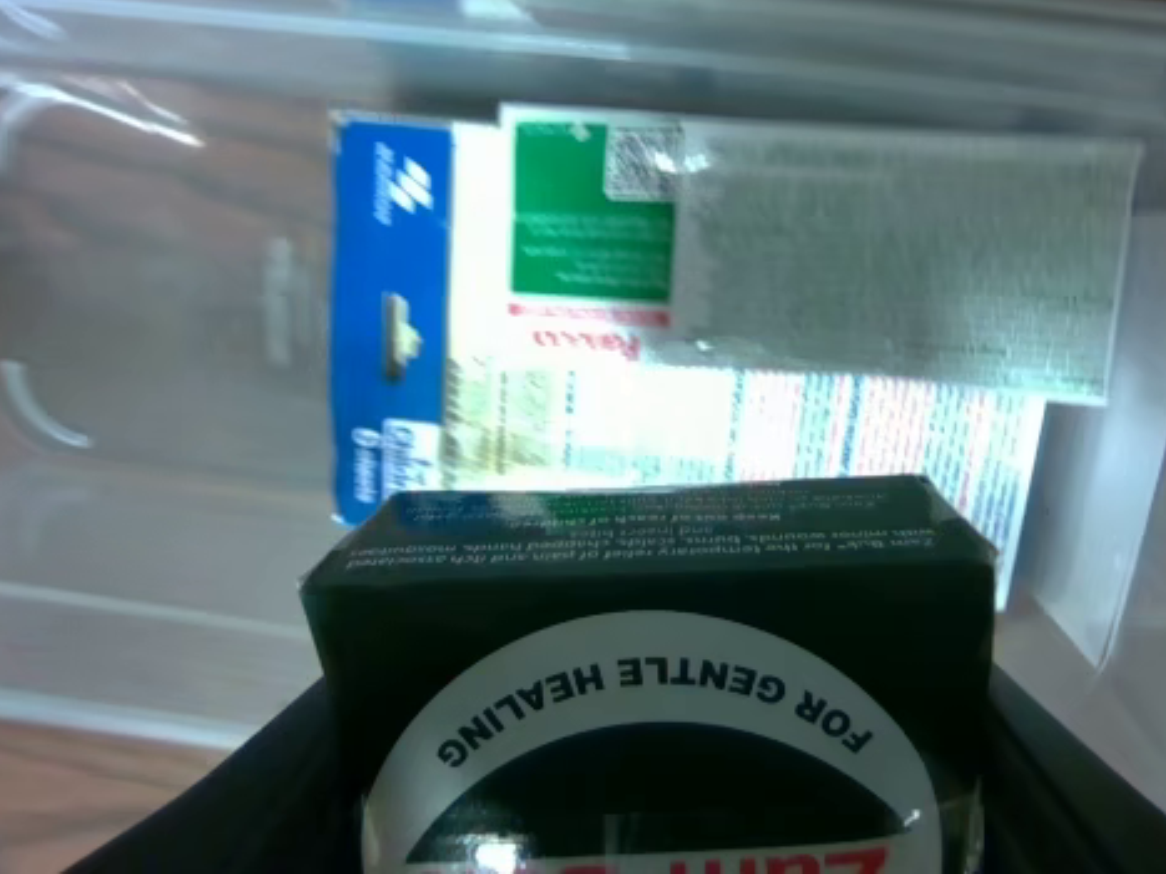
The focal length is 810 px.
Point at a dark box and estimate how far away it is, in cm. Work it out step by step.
Position in the image: (661, 676)
Edge pixels: (327, 676), (987, 676)
Apparent size = 987 - 327 = 660 px
Actual size ≈ 6.0 cm
Distance from the camera = focal length × actual size / apparent size = 810 × 6.0 / 660 = 7.4 cm
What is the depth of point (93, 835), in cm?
27.6
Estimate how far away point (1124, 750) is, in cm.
23.8
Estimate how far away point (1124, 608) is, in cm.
22.7
